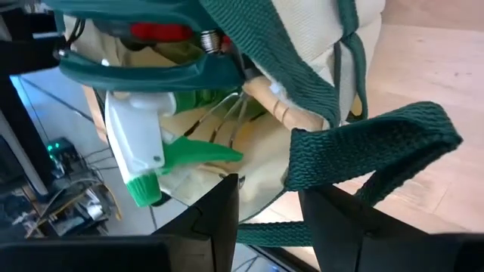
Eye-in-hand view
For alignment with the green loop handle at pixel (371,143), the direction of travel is right.
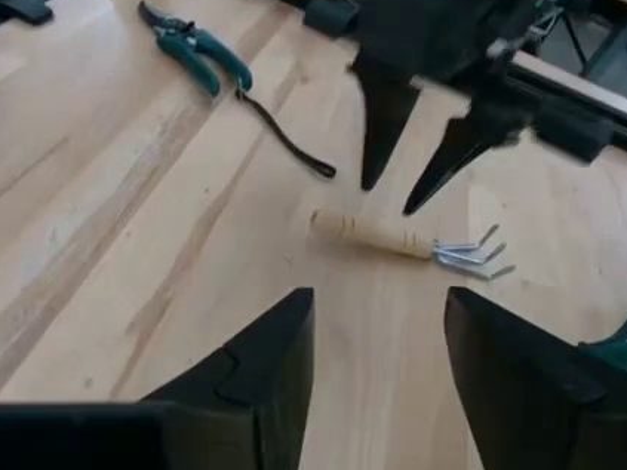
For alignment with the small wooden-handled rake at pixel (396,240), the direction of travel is right.
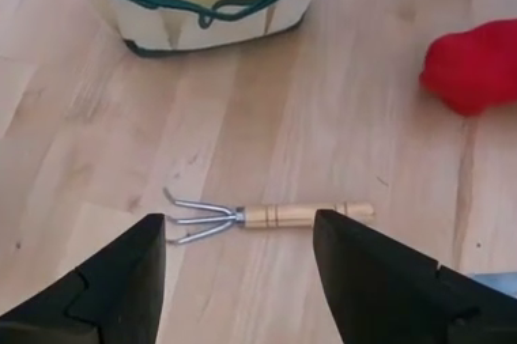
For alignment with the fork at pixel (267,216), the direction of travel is right.
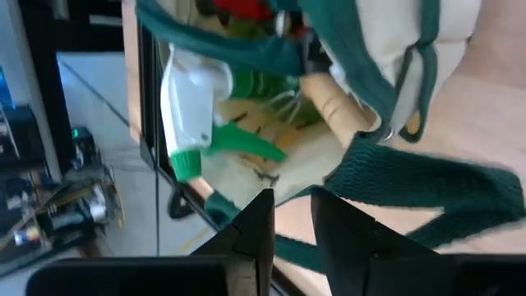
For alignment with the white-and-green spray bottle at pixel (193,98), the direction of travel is left.
